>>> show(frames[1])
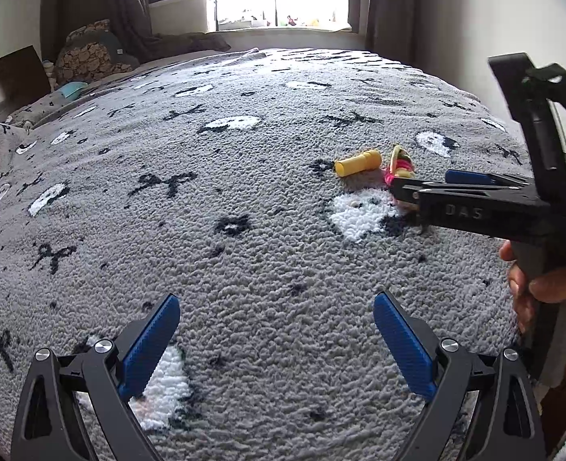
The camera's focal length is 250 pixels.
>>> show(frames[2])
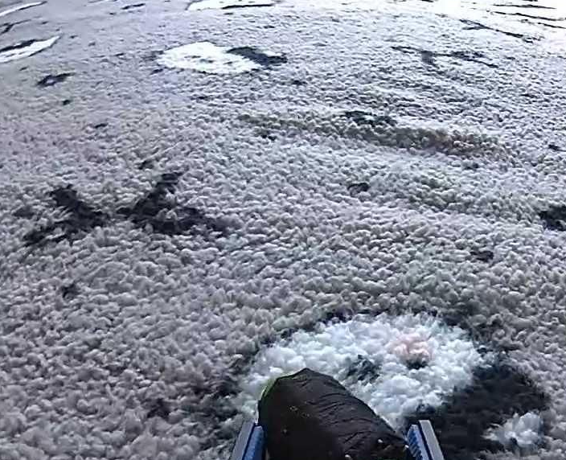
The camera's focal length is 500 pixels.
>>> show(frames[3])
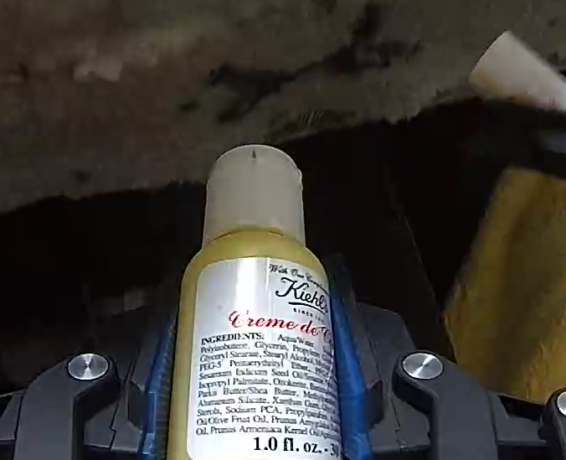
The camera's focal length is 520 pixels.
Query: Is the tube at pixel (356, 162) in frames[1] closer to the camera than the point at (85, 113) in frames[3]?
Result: no
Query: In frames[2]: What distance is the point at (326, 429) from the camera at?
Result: around 10.5 centimetres
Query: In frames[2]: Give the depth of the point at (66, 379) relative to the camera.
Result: around 14.3 centimetres
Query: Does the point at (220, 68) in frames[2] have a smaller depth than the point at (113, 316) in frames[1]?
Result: no
